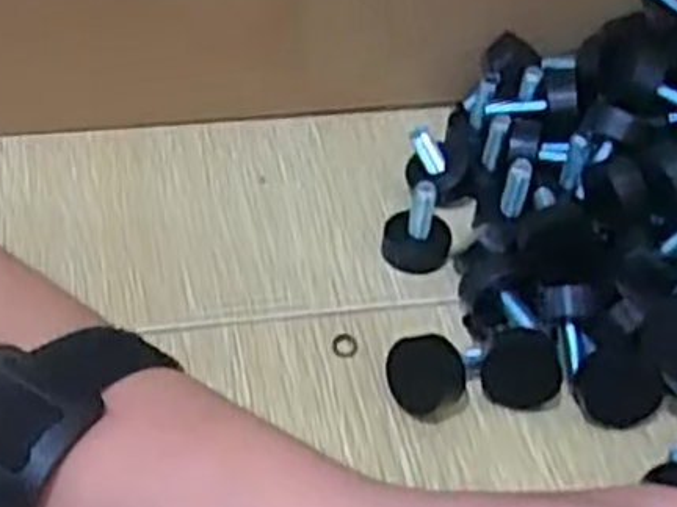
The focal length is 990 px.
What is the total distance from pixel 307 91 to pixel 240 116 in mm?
31

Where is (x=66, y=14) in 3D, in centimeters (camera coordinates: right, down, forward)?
(-10.7, -9.4, 37.4)

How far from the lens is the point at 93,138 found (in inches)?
16.35

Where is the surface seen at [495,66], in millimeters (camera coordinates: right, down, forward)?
(63, -77, 416)

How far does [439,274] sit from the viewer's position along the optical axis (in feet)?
1.225

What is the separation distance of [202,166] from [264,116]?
37 millimetres

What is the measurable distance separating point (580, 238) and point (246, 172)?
133 mm

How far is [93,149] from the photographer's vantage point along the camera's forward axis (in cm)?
41.3

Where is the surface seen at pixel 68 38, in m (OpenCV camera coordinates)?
(-0.108, -0.087, 0.382)

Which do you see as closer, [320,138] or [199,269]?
[199,269]

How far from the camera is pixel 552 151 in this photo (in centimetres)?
38.8

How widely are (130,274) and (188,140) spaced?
74mm

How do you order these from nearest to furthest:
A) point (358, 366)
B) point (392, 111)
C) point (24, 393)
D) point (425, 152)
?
point (24, 393)
point (358, 366)
point (425, 152)
point (392, 111)

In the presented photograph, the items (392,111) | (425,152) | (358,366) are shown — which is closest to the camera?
(358,366)

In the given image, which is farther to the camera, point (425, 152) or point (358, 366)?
point (425, 152)

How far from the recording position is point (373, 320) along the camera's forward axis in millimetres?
364

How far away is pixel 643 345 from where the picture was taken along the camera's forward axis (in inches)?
13.08

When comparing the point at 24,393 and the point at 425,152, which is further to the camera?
the point at 425,152

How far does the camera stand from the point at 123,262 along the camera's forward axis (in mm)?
375

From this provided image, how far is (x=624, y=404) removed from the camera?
33.7 cm

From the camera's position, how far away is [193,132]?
0.420 metres

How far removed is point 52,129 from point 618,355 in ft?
0.784

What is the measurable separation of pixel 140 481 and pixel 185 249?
157mm
